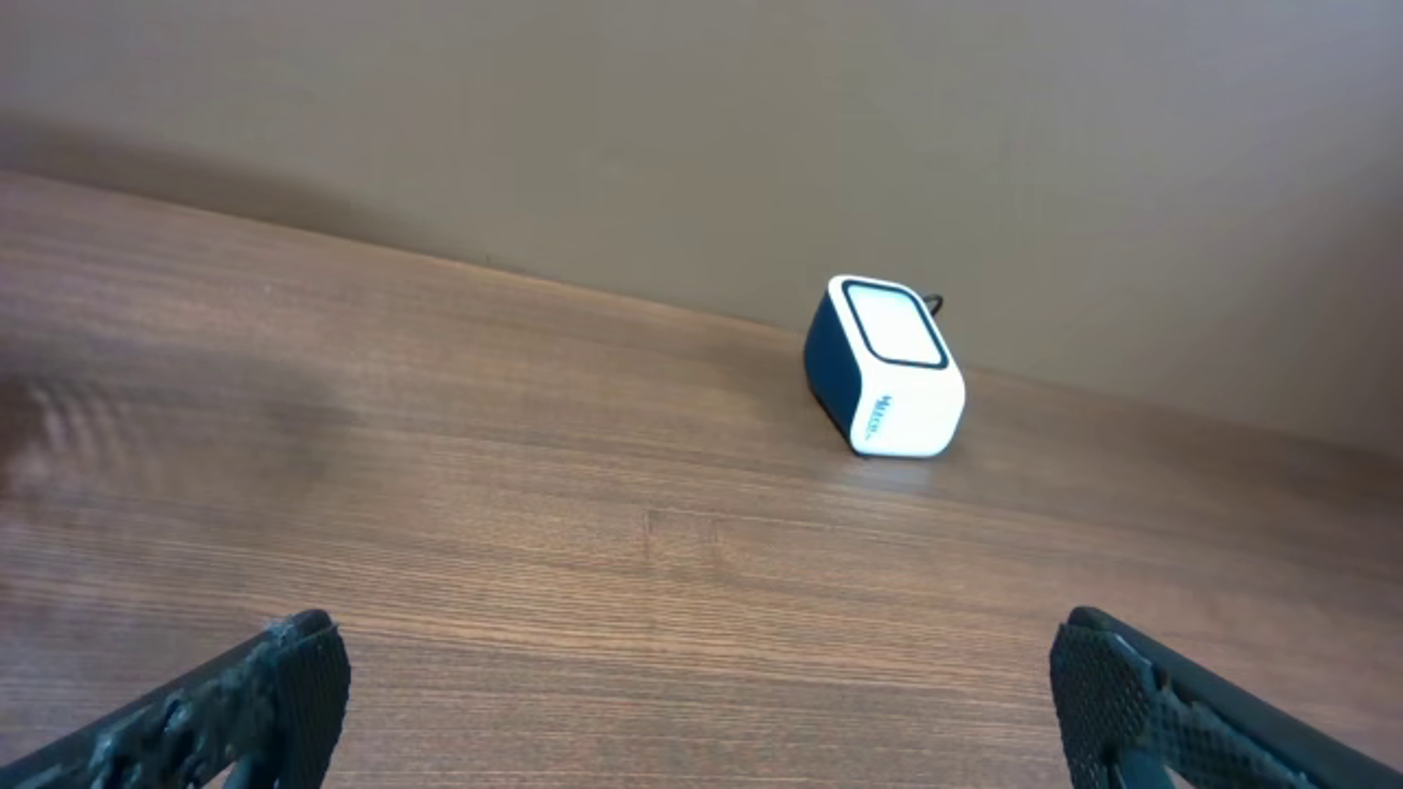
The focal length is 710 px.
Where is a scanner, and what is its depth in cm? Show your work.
Pixel: (886, 367)
Edge pixels: (805, 368), (959, 368)
Size in pixels = 959 - 805 = 154 px
Real size ≈ 11.2 cm
Distance from the camera = focal length · real size / size in pixels = 710 · 11.2 / 154 = 51.6 cm
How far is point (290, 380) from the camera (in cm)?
39.5
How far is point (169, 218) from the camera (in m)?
0.514
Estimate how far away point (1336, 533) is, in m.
0.613
